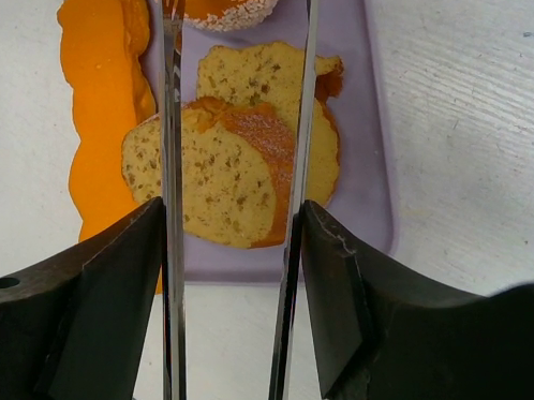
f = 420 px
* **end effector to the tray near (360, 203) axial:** 5 centimeters
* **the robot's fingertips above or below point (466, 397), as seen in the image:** above
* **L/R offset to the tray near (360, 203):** right 7 centimeters
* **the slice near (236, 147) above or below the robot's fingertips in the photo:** above
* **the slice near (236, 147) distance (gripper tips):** 7 centimeters
